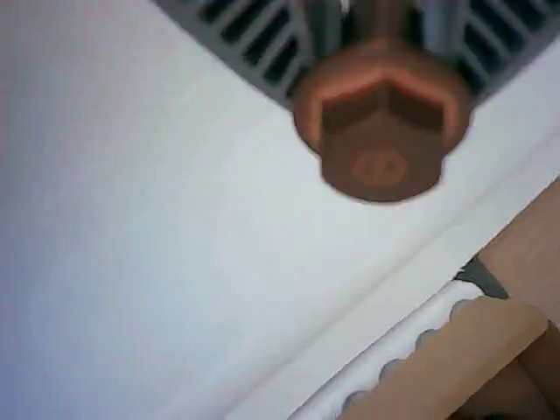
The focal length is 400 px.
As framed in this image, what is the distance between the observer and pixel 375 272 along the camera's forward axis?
23.4cm

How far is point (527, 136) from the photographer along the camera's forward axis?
219mm

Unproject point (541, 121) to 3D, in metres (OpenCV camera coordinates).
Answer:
(0.148, -0.046, 0.218)

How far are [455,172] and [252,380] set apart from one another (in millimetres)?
174

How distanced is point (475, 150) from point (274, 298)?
0.476ft

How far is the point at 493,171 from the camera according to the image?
0.222 meters

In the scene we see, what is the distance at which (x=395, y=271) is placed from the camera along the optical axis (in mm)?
232

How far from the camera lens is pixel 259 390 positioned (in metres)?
0.248

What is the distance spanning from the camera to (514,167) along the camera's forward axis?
220 millimetres

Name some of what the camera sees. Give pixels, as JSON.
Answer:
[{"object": "reddish-brown bolt", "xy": [380, 131]}]

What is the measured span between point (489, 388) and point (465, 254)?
0.075 m

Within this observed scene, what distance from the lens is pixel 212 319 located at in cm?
25.4

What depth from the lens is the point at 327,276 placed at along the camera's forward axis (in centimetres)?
24.0

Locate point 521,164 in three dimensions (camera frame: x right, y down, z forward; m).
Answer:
(0.138, -0.022, 0.220)

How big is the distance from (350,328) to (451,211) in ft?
0.294
